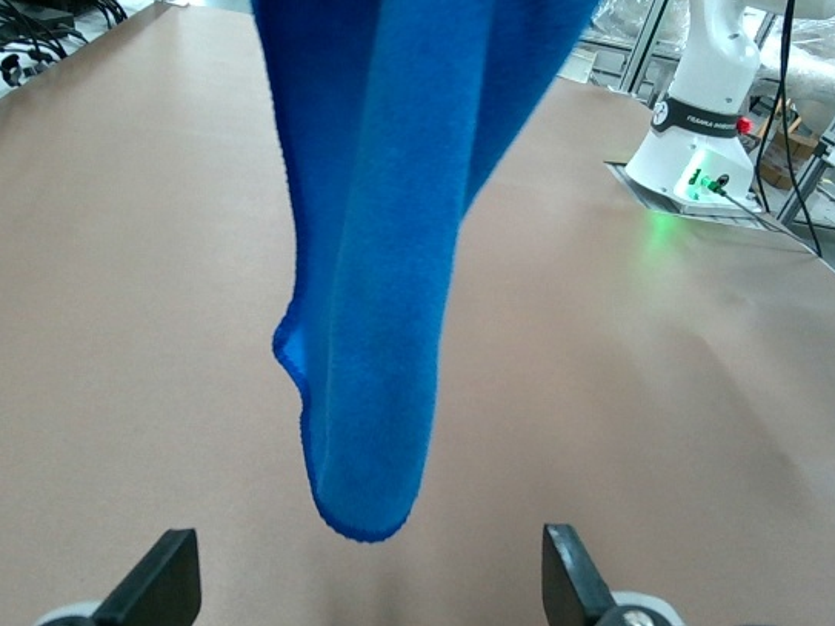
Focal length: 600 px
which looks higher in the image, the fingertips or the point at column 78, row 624 the fingertips
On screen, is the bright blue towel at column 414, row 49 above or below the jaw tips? above
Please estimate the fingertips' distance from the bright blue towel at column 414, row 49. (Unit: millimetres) 129 mm
